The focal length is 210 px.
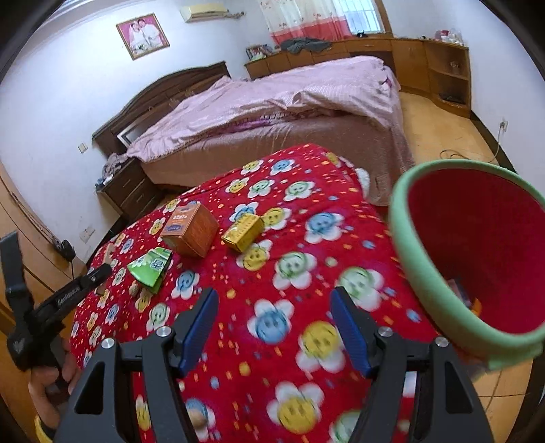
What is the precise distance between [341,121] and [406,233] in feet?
2.053

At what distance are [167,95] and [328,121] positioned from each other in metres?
2.160

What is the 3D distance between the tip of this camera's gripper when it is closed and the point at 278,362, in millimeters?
56

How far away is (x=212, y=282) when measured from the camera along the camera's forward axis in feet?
0.677

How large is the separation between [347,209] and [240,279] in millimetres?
127

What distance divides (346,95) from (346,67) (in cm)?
89.6

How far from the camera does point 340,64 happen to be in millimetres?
1205

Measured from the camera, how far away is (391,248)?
0.158 metres

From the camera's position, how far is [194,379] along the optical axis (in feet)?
0.462

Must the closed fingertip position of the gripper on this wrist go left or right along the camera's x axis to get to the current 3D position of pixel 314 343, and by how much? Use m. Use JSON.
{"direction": "right", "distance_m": 0.029}

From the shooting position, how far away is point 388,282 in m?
0.140

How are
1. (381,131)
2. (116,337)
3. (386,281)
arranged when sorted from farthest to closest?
(381,131)
(116,337)
(386,281)

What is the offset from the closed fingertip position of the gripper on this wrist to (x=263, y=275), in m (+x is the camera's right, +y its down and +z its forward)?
(-0.010, -0.001, 0.062)

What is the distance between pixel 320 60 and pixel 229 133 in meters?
2.423

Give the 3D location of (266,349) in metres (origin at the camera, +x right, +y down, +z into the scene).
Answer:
(-0.005, 0.087, 0.144)

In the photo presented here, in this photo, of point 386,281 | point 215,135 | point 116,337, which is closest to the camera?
point 386,281

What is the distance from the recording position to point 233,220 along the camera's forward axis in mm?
260

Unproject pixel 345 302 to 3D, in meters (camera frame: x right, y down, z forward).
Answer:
(0.036, 0.032, 0.096)

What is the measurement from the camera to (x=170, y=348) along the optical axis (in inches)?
2.68

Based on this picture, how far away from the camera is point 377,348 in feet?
0.222

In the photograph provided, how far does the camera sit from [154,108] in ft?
5.513

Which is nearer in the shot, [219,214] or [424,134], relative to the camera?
[219,214]

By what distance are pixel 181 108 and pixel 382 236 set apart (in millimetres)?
2332

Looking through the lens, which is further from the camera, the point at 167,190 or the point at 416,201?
the point at 167,190

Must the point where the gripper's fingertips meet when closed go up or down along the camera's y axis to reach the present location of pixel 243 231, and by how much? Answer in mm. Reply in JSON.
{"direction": "up", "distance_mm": 41}

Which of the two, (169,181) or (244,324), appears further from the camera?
(169,181)

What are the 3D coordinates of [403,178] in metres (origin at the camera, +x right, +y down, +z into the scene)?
(0.136, -0.061, 0.182)
